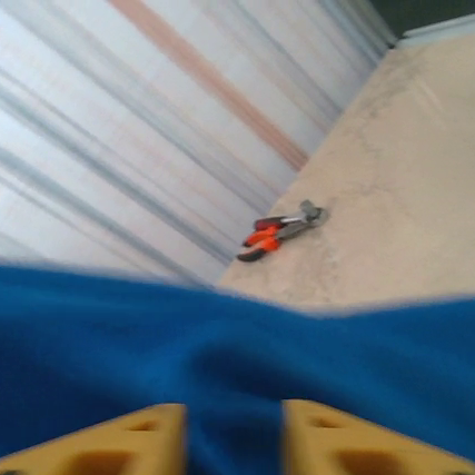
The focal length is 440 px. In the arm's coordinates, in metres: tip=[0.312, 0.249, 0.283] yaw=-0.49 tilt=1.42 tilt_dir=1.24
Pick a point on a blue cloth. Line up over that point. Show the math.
Blue cloth: pixel (3, 360)
Spot straight below the gripper: (281, 447)
Offset right in the image ≈ -0.037 m
Offset up in the image ≈ 0.013 m
Image right, in the arm's axes = (cos(yaw), sin(yaw)) = (cos(-0.49), sin(-0.49)) = (0.882, -0.471)
Image up, in the arm's axes = (-sin(yaw), cos(yaw)) = (0.471, 0.882)
Move = offset right · image right + offset up · image up = -0.037 · (0.882, -0.471) + 0.013 · (0.471, 0.882) = (-0.027, 0.029) m
Target = tip + move = (0.312, 0.249) + (-0.027, 0.029) = (0.285, 0.278) m
Distance to move = √((-0.027)² + 0.029²) = 0.040 m
Lined up before moving (within 0.02 m)? 0.040 ≥ 0.02, so no
